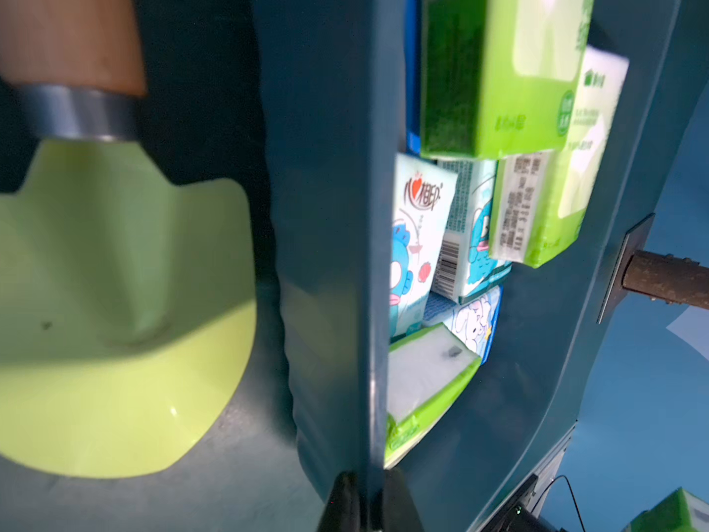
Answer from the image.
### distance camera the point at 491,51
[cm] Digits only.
8.5

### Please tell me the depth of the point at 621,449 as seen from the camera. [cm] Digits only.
64.0

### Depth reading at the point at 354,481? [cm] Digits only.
8.3

